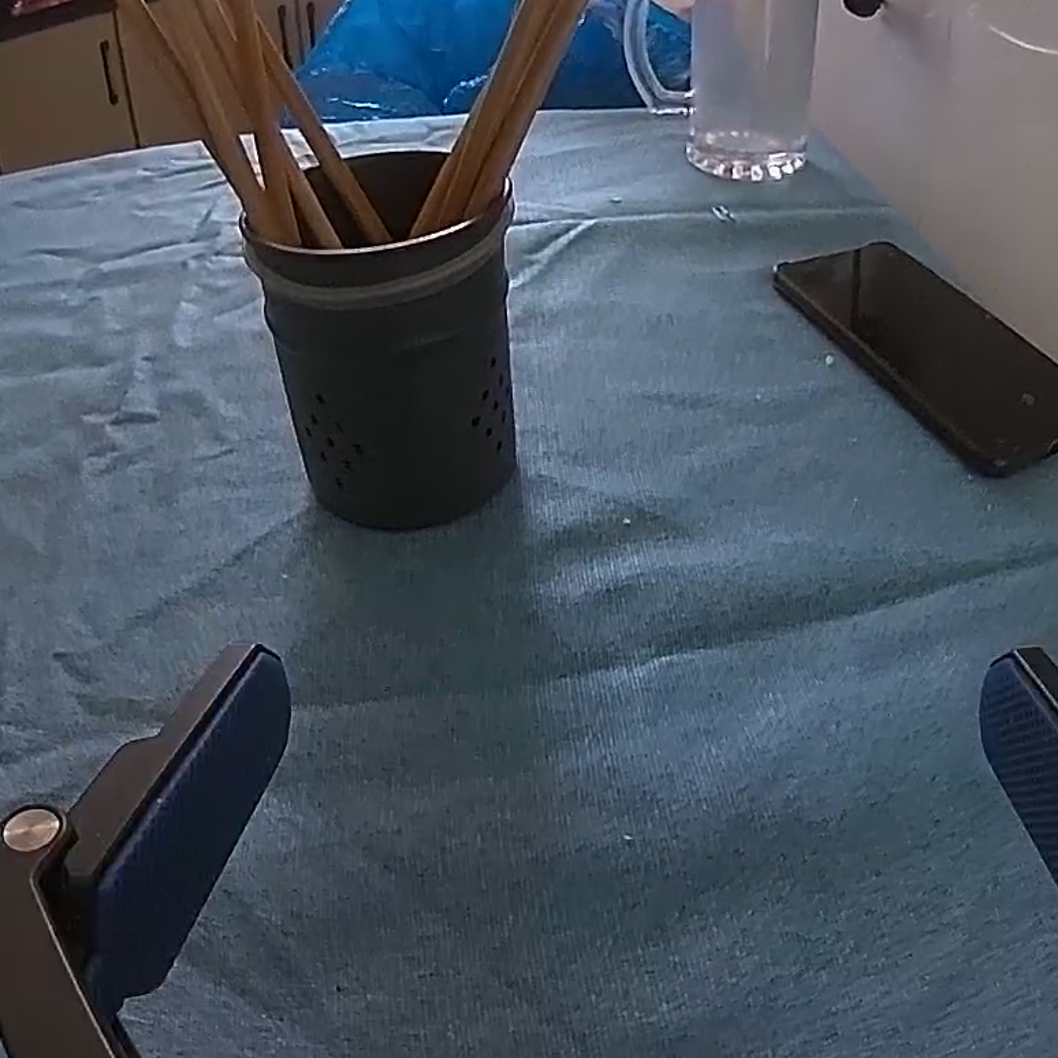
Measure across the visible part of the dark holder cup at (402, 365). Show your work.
True size ≈ 6.9 cm
Endpoints: (284, 381), (509, 351)
Apparent size = √((509 − 284)² + (381 − 351)²) = 227 px
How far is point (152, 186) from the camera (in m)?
0.51
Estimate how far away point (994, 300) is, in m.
0.58
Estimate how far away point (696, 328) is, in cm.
36.7
